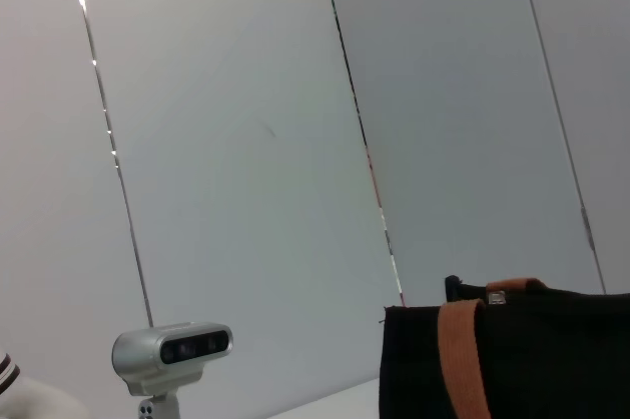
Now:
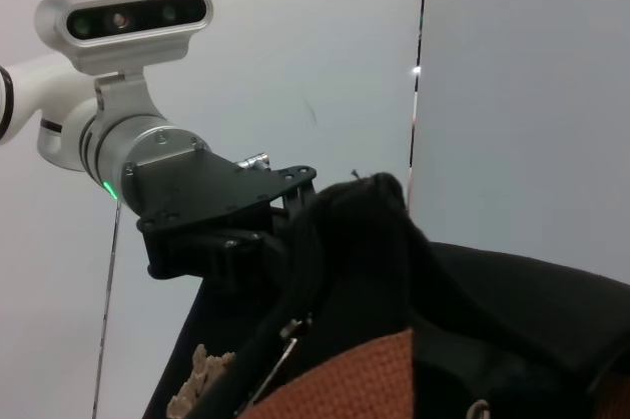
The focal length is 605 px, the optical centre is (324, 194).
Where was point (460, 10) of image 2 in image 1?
[364, 6]
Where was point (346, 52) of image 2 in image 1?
[281, 70]
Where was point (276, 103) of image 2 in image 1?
[238, 133]
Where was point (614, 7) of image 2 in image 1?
out of view
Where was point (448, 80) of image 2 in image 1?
[373, 67]
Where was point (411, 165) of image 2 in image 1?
[366, 146]
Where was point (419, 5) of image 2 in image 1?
[330, 9]
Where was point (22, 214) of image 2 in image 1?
[63, 292]
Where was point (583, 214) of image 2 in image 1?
[506, 151]
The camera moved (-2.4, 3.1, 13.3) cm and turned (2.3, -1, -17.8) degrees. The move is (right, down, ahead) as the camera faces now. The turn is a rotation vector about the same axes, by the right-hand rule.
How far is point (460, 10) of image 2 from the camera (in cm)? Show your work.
In image 1: (364, 6)
Lens distortion: small
Without the rotation = (364, 6) rotated by (-2.3, 1, 17.8) degrees = (425, 54)
Shift in y = 54 - 10 = 44 px
Pixels from centre = 54 - 194 = -140 px
Depth = (focal length · move down - pixels from centre · move ahead) / shift = (605 · 3.1 - (-140) · 13.3) / 44 = (1875.5 - (-1862)) / 44 = 3737.5 / 44 = 84.9 cm
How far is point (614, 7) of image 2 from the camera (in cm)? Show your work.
In image 1: out of view, so can't triangulate
Depth ≈ 64.3 cm
